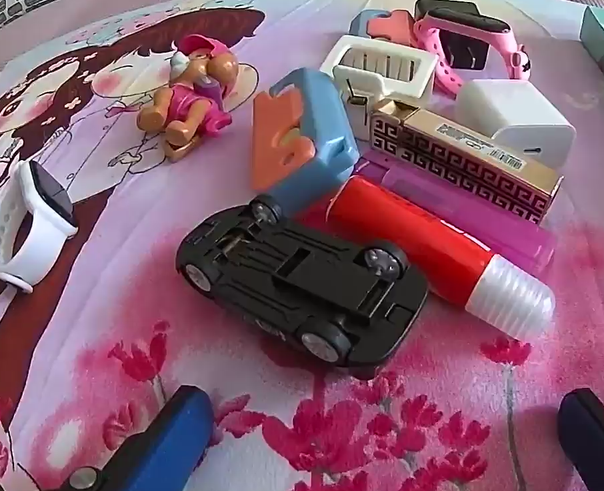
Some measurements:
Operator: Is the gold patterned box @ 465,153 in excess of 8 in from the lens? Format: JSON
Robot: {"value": false}
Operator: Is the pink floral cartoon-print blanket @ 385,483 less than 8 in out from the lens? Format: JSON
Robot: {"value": true}
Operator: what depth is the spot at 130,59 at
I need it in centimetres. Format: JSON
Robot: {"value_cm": 27.2}
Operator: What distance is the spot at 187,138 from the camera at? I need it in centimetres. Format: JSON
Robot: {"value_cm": 16.8}
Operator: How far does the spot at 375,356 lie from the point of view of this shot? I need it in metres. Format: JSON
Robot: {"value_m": 0.094}
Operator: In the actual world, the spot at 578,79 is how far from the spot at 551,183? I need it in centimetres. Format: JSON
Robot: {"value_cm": 14.0}
